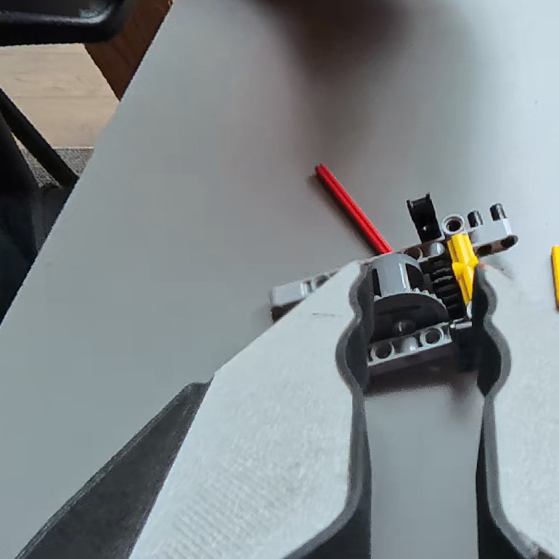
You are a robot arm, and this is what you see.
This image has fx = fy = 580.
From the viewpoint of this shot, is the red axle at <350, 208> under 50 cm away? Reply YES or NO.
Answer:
YES.
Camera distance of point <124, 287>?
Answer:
In this image, the depth of point <124, 287> is roughly 24.0 cm.
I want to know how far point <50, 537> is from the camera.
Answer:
The distance from the camera to point <50, 537> is 7.7 cm.
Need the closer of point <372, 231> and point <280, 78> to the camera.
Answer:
Depth-wise, of point <372, 231> and point <280, 78>, the nearer is point <372, 231>.
